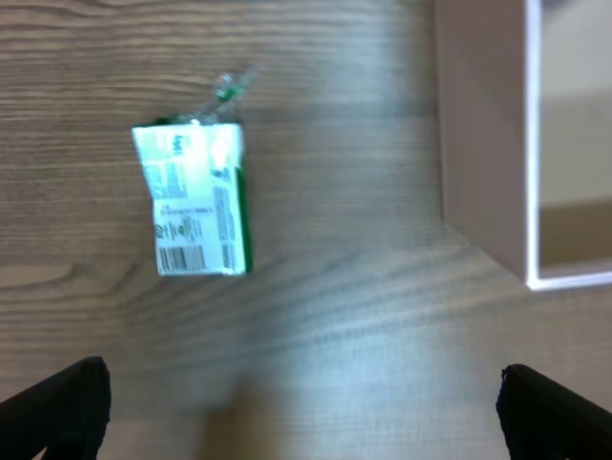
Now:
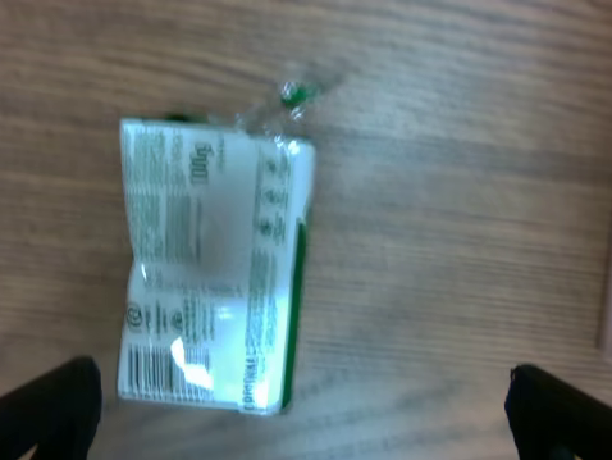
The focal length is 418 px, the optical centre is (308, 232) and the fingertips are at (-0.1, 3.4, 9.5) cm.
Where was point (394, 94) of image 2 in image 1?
[287, 81]
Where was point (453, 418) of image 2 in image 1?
[360, 273]
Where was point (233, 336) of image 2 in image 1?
[212, 234]
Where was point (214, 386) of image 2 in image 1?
[207, 262]
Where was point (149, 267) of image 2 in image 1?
[161, 203]
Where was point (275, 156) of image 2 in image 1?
[216, 135]
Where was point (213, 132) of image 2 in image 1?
[181, 127]
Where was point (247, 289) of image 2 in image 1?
[215, 208]
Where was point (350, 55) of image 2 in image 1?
[257, 62]
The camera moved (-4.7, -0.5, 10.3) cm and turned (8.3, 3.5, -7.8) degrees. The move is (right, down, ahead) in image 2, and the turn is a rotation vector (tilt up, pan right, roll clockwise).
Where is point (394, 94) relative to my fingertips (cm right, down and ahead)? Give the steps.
Match in image 1: (287, 81)
Lens distortion: small
With the camera's turn undone = (287, 81) rotated by (-8.3, -3.5, 7.8) degrees = (279, 143)
Disparity in x = 279 - 394 = -115 px
Pixels from centre = 279 - 308 = -29 px
Depth = (focal length * move right - pixels from centre * move ahead) / disparity = (418 * (-4.7) - (-29) * 10.3) / (-115) = (-1964.6 - (-298.7)) / (-115) = -1665.9 / (-115) = 14.5 cm
Right of the camera = (x - centre x) * depth / focal length = (394 - 308) * 14.5 / 418 = 3.0 cm
Down from the camera = (y - centre y) * depth / focal length = (94 - 232) * 14.5 / 418 = -4.8 cm
Offset = (right, down, depth) - fingertips = (3.0, -4.8, 14.5) - (-0.1, 3.4, 9.5) = (3.1, -8.2, 5.0) cm
Between the fingers? no
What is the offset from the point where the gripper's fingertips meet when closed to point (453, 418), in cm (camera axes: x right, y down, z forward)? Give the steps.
Match in image 1: (360, 273)
Lens distortion: small
With the camera's turn undone = (360, 273) rotated by (-8.3, -3.5, 7.8) degrees = (325, 340)
Disparity in x = 325 - 453 = -128 px
Pixels from centre = 325 - 308 = 17 px
Depth = (focal length * move right - pixels from centre * move ahead) / disparity = (418 * (-4.7) - 17 * 10.3) / (-128) = (-1964.6 - 175.1) / (-128) = -2139.7 / (-128) = 16.7 cm
Right of the camera = (x - centre x) * depth / focal length = (453 - 308) * 16.7 / 418 = 5.8 cm
Down from the camera = (y - centre y) * depth / focal length = (418 - 232) * 16.7 / 418 = 7.4 cm
Offset = (right, down, depth) - fingertips = (5.8, 7.4, 16.7) - (-0.1, 3.4, 9.5) = (5.9, 4.0, 7.2) cm
Between the fingers? no
